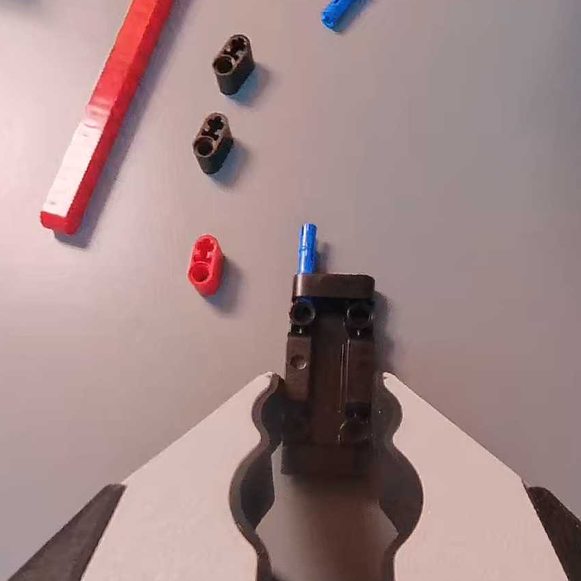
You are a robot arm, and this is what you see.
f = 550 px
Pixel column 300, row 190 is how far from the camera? ~0.181 metres.
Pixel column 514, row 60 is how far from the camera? ~0.192 metres.
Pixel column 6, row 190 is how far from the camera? ~0.191 metres.
